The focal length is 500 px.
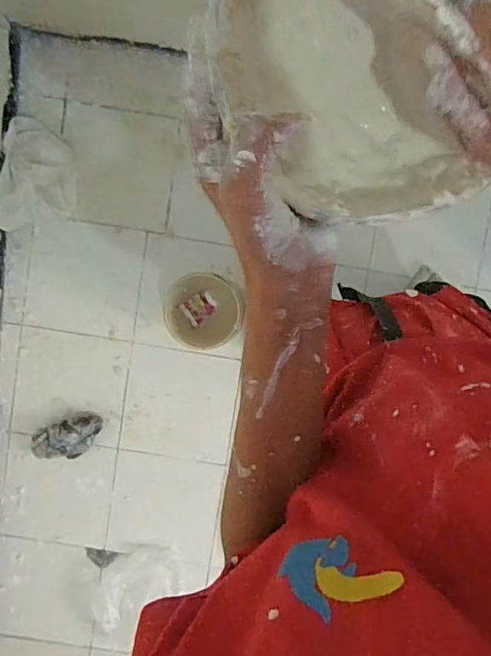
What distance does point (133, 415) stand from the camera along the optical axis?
1.468m

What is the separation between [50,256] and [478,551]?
139.5 cm

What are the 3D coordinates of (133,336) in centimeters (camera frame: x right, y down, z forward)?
(-30.6, 2.4, 143.8)

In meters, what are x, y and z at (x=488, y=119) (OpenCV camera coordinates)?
(0.119, -0.102, 0.236)

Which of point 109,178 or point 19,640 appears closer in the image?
point 109,178

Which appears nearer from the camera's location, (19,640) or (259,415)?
(259,415)

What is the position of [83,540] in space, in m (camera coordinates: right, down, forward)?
(-0.461, 0.615, 1.519)

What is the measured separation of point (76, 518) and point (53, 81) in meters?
1.205

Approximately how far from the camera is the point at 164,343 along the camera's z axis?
145.1 centimetres

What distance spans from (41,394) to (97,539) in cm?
45.3

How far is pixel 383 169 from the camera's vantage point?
1.063 ft

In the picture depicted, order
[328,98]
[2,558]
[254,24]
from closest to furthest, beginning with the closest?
1. [254,24]
2. [328,98]
3. [2,558]

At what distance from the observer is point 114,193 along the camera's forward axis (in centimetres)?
145.6

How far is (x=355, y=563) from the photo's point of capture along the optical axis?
0.217 meters

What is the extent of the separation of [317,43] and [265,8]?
0.124 ft

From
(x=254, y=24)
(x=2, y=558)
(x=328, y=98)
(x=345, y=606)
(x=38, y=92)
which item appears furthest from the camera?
(x=2, y=558)

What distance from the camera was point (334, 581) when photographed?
0.214 metres

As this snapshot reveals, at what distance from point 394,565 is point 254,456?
0.138 metres

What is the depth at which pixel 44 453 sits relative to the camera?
1.463 metres

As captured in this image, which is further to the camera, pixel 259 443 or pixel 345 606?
pixel 259 443

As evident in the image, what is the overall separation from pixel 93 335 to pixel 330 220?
1.273 metres

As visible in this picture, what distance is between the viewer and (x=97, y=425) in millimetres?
1427

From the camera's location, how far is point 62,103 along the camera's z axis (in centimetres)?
138.9
